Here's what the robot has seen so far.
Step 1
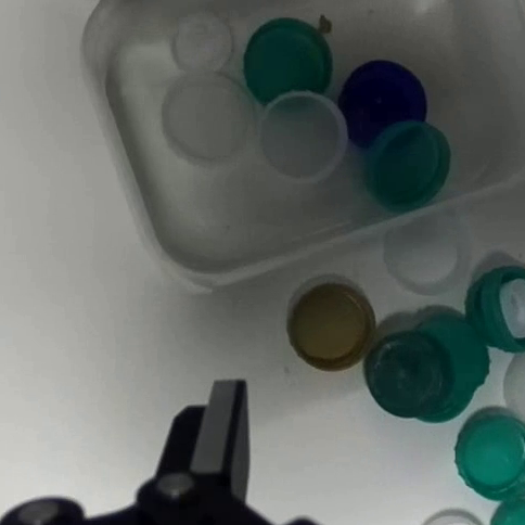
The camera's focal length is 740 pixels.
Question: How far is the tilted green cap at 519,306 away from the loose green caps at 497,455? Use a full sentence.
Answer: The distance separating the tilted green cap at 519,306 and the loose green caps at 497,455 is roughly 72 mm.

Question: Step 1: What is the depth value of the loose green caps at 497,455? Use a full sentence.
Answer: From the lens, the loose green caps at 497,455 is about 354 mm away.

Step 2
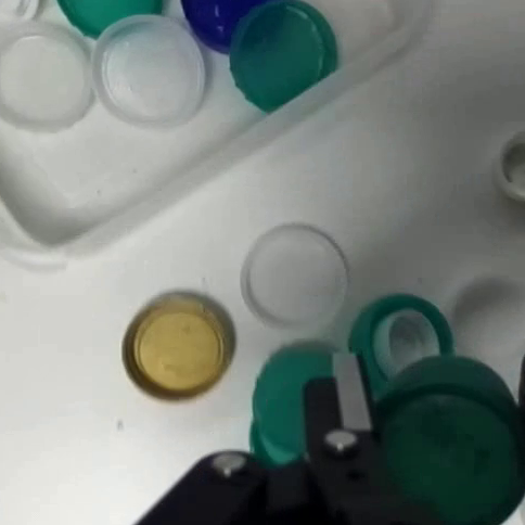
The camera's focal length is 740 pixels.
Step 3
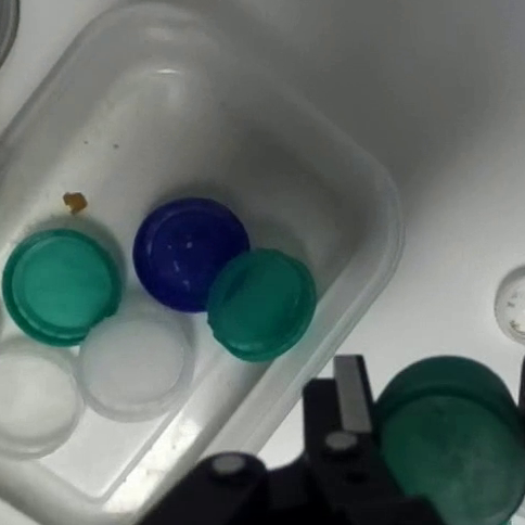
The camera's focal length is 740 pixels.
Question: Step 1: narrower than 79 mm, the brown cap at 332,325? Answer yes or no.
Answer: Yes.

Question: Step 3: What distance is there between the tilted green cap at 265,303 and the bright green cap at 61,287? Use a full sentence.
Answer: Between the tilted green cap at 265,303 and the bright green cap at 61,287, the distance is 71 mm.

